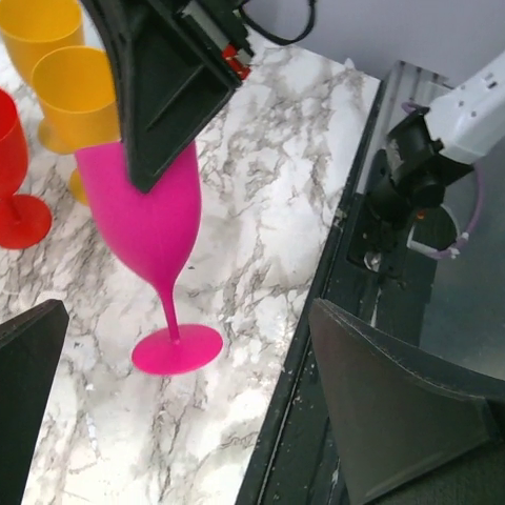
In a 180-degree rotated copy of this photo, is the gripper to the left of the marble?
Yes
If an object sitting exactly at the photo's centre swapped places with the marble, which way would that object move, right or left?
Left
